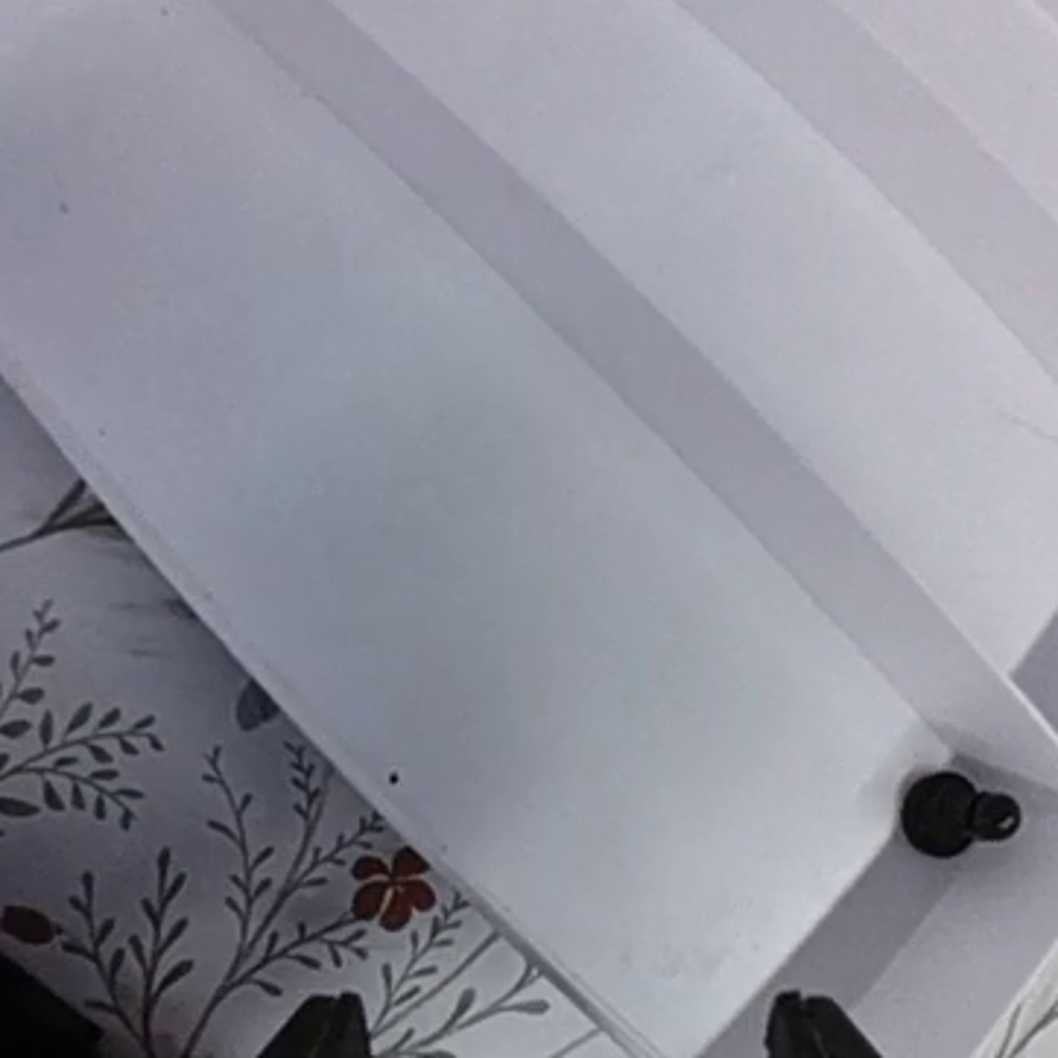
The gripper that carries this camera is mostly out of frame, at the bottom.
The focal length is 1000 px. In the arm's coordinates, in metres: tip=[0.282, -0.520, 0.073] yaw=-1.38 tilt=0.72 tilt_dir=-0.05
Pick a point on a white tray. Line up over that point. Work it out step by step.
White tray: at (463, 246)
Going straight down, the gripper lands at: (490, 946)
Offset right in the image ≈ -0.008 m
Offset up in the image ≈ 0.123 m
Image right, in the arm's axes = (cos(yaw), sin(yaw)) = (cos(-1.38), sin(-1.38)) = (0.190, -0.982)
Image up, in the arm's axes = (-sin(yaw), cos(yaw)) = (0.982, 0.190)
Move = offset right × image right + offset up × image up = -0.008 × (0.190, -0.982) + 0.123 × (0.982, 0.190) = (0.119, 0.031) m
Goal = tip + move = (0.282, -0.520) + (0.119, 0.031) = (0.401, -0.489) m
Length of the move = √(0.119² + 0.031²) = 0.123 m
Lined up before the move (within 0.02 m)? 0.123 ≥ 0.02, so no
